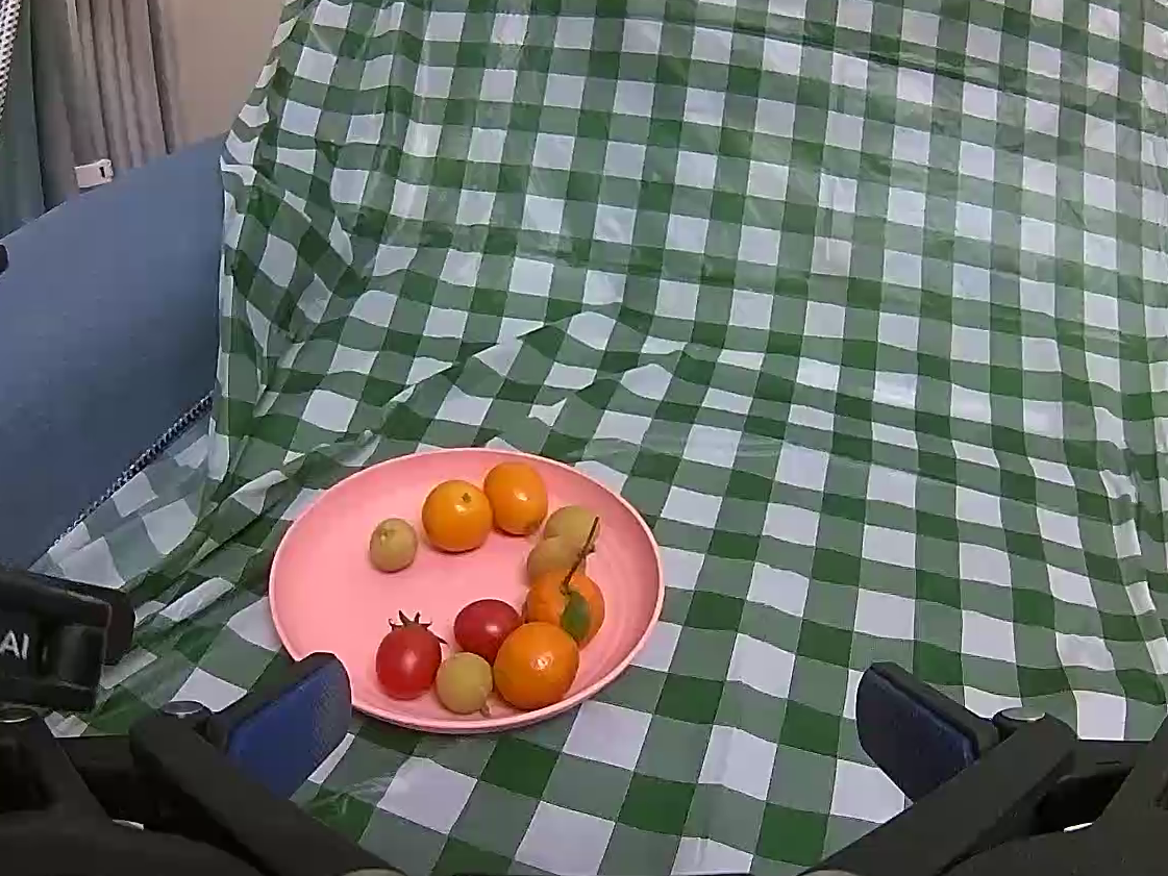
1. To look directly at the green checked cloth at column 979, row 274, should a person sharing the camera's viewpoint turn right or left?
right
2. In photo terms, if a rope tied to the tomato at column 406, row 659 is pulled leftwards, does the tomato at column 406, row 659 move away from the centre or toward the centre?
away from the centre
